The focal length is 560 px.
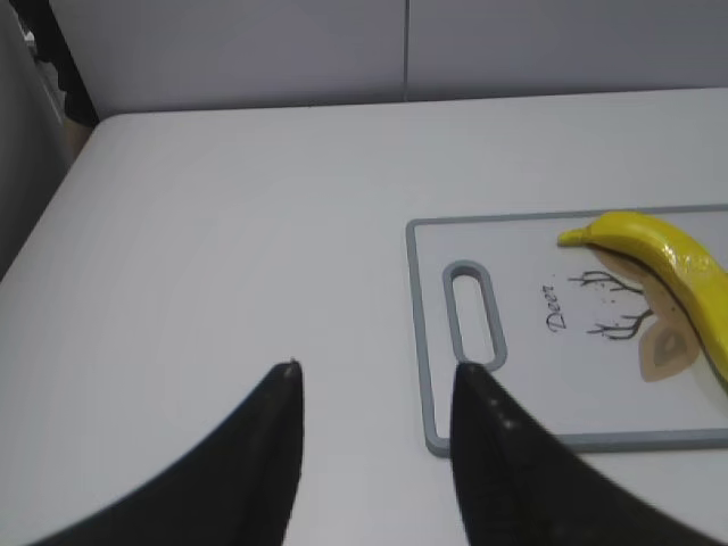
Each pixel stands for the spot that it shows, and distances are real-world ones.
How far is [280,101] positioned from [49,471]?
0.485 metres

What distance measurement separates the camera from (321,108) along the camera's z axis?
69.6 cm

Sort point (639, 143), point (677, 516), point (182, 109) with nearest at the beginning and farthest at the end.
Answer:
point (677, 516)
point (639, 143)
point (182, 109)

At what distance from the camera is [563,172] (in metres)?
0.574

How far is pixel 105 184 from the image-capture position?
614 mm

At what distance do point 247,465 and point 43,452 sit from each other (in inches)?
15.50

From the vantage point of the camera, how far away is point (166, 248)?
21.08 inches

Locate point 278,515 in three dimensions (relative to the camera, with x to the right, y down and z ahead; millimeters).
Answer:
(-15, 45, 97)

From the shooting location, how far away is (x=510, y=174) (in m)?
0.579

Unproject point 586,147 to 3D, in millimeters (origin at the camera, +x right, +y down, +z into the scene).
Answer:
(235, -117, 601)

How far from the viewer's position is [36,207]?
2.138 feet

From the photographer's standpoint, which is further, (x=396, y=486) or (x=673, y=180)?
(x=673, y=180)

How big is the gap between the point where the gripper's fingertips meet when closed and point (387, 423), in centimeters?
28.6

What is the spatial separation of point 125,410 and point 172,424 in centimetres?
4.0

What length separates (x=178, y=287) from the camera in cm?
49.8

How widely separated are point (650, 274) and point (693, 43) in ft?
1.140

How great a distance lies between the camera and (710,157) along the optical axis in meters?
0.574

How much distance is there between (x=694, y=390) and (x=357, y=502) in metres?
0.244

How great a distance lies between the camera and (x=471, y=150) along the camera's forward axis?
612 millimetres

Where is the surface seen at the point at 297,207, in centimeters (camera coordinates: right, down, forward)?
(-7.0, -5.0, 56.5)

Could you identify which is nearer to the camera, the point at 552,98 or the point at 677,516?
the point at 677,516

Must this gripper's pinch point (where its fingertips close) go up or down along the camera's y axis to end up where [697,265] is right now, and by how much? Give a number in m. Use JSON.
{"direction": "up", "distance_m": 0.026}

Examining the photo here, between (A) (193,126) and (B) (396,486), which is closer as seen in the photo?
(B) (396,486)

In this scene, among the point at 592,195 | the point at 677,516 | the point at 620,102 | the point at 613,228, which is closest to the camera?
the point at 677,516

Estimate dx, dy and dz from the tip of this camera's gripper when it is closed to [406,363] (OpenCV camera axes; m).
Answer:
(0.028, 0.049, 0.306)

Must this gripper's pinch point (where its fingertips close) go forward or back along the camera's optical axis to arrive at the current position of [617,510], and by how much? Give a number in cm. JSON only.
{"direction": "back", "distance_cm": 5.2}

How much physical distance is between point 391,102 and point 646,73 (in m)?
0.306
